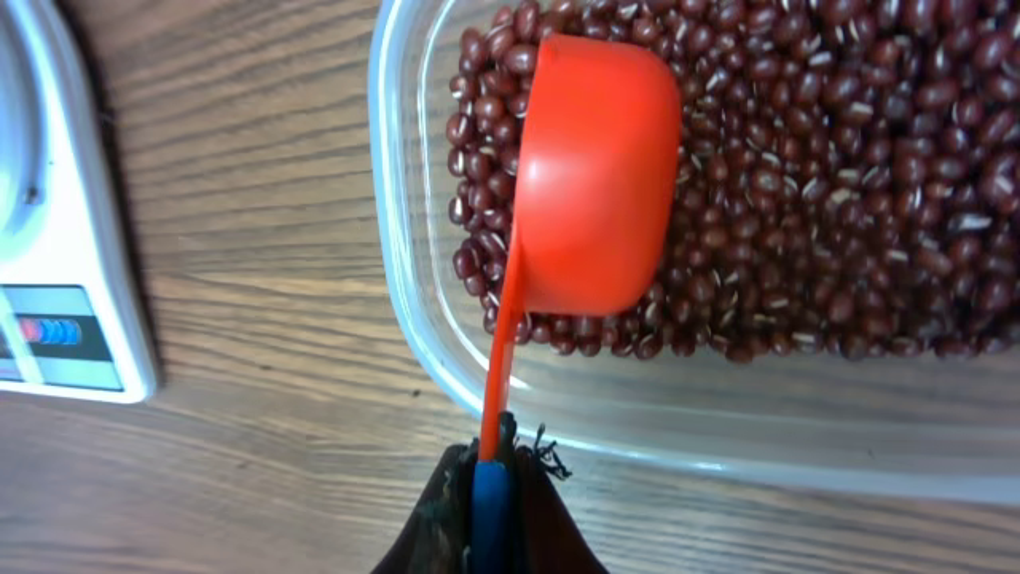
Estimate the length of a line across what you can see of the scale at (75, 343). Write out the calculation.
Physical size ≈ 16.5 cm
Opposite edges: (78, 53), (78, 397)
Size in the image = 397 - 53 = 344 px
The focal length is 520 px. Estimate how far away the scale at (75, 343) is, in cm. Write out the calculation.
Depth = focal length * physical size / size in the image = 520 * 16.5 / 344 = 24.9 cm
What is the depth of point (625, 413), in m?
0.182
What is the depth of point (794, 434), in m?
0.167
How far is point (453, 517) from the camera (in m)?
0.066
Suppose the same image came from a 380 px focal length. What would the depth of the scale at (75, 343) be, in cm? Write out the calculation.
Depth = focal length * physical size / size in the image = 380 * 16.5 / 344 = 18.2 cm
